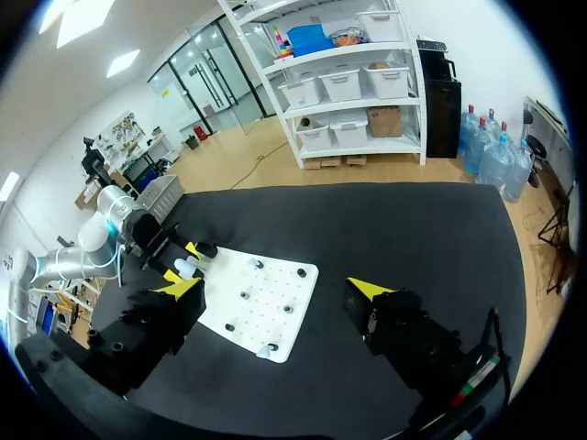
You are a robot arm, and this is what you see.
[INFO] Euclidean distance the spot at pixel (x=142, y=231) to the spot at pixel (x=212, y=342) (centimeters): 24.8
[INFO] depth excess of the spot at pixel (x=144, y=228) over the spot at pixel (x=212, y=342) (centimeters): 5.6
[INFO] measured distance the spot at pixel (x=144, y=228) to the spot at pixel (x=278, y=169) (centimeters): 176.5
